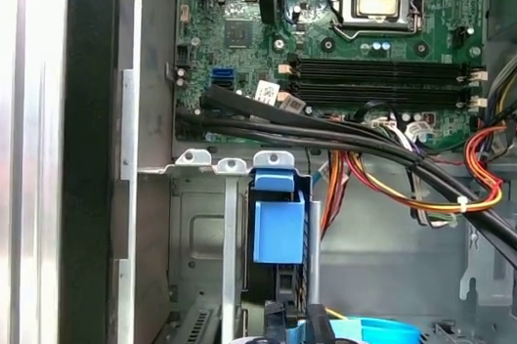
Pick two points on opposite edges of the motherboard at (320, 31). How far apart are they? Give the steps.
Physical size ≈ 24.4 cm
Opposite edges: (178, 24), (483, 39)
Apparent size = √((483 - 178)² + (39 - 24)²) = 305 px
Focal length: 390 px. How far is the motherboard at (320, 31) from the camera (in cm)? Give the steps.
Depth = focal length × physical size / apparent size = 390 × 24.4 / 305 = 31.2 cm
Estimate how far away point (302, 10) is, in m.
0.306
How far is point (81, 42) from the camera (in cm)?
14.7
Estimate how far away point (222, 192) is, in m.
0.319
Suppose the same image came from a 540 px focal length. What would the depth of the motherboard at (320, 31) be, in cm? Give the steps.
Depth = focal length × physical size / apparent size = 540 × 24.4 / 305 = 43.2 cm
